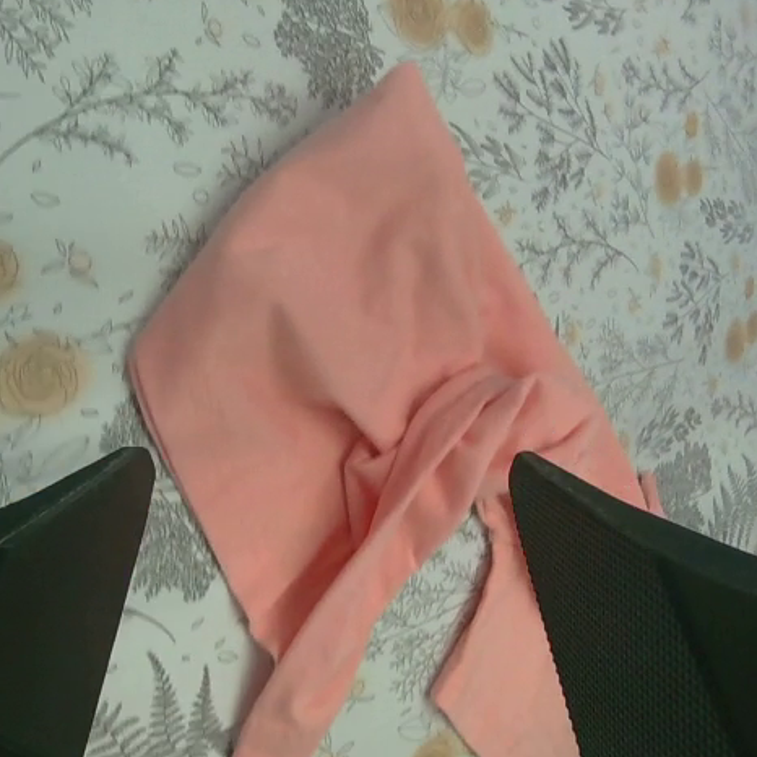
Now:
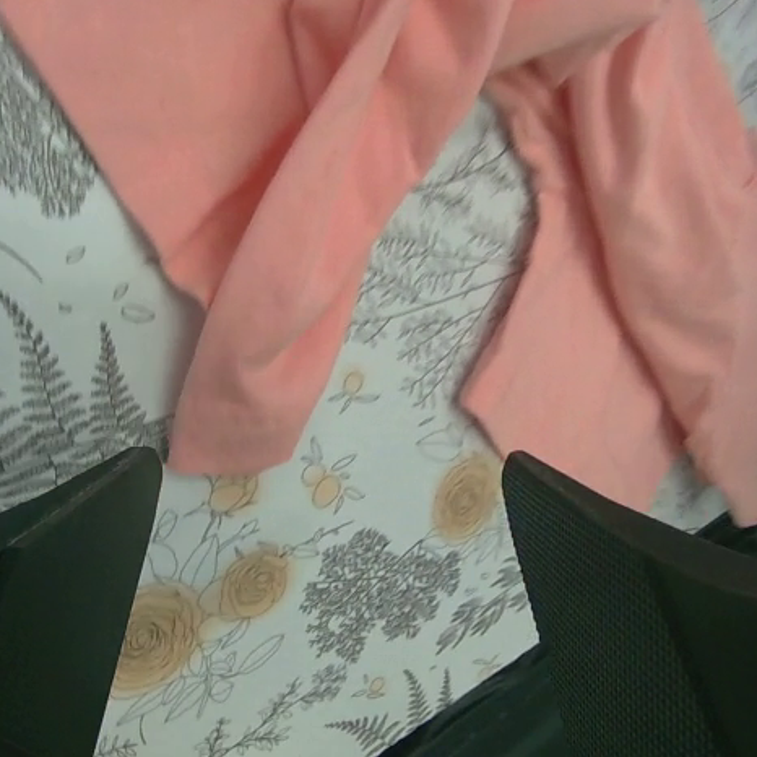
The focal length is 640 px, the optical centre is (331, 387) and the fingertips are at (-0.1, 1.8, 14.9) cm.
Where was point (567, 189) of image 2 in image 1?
[513, 539]
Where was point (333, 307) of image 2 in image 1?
[355, 651]
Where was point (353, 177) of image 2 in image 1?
[376, 574]
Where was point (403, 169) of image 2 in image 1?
[407, 565]
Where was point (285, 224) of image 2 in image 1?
[333, 613]
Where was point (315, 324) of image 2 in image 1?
[343, 664]
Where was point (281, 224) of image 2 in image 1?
[332, 613]
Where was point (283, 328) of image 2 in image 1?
[324, 675]
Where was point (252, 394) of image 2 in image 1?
[299, 719]
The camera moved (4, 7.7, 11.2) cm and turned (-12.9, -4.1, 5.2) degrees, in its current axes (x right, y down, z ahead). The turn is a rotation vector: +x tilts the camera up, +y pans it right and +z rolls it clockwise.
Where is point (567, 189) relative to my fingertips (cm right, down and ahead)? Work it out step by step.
In image 1: (513, 539)
Lens distortion: small
Without the rotation = (513, 539) rotated by (12.9, 4.1, -5.2) degrees = (565, 375)
Shift in y = 375 - 189 = 186 px
Pixels from centre = 375 - 387 = -12 px
Depth = (focal length * move down - pixels from centre * move ahead) / shift = (640 * 7.7 - (-12) * 11.2) / 186 = (4928 - (-134.4)) / 186 = 5062.4 / 186 = 27.2 cm
Right of the camera = (x - centre x) * depth / focal length = (567 - 331) * 27.2 / 640 = 10.0 cm
Down from the camera = (y - centre y) * depth / focal length = (189 - 387) * 27.2 / 640 = -8.4 cm
Offset = (right, down, depth) - fingertips = (10.0, -8.4, 27.2) - (-0.1, 1.8, 14.9) = (10.1, -10.2, 12.3) cm
Is that point where the fingertips would close? no
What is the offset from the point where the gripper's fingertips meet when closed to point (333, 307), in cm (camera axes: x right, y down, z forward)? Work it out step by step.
In image 1: (355, 651)
Lens distortion: small
Without the rotation = (355, 651) rotated by (12.9, 4.1, -5.2) degrees = (414, 490)
Shift in y = 490 - 307 = 183 px
Pixels from centre = 490 - 387 = 103 px
Depth = (focal length * move down - pixels from centre * move ahead) / shift = (640 * 7.7 - 103 * 11.2) / 183 = (4928 - 1153.6) / 183 = 3774.4 / 183 = 20.6 cm
Right of the camera = (x - centre x) * depth / focal length = (333 - 331) * 20.6 / 640 = 0.1 cm
Down from the camera = (y - centre y) * depth / focal length = (307 - 387) * 20.6 / 640 = -2.6 cm
Offset = (right, down, depth) - fingertips = (0.1, -2.6, 20.6) - (-0.1, 1.8, 14.9) = (0.2, -4.4, 5.7) cm
Is that point where the fingertips would close? no
